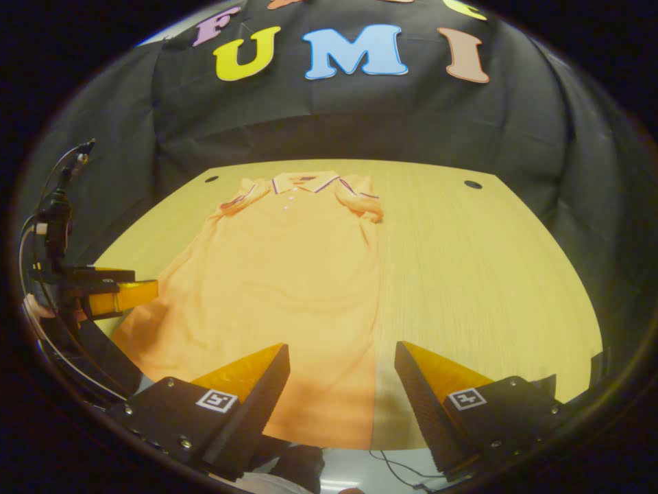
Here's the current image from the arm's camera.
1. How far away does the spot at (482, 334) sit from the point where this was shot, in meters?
It's 0.20 m away.
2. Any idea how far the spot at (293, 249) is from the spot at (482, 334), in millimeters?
Best guess: 306 mm.
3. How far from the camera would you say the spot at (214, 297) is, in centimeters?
Roughly 27 cm from the viewpoint.
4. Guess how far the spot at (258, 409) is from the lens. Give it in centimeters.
Somewhere near 7 cm.
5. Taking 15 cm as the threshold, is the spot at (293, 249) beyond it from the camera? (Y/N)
Y.
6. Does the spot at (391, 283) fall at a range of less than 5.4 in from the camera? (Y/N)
N.
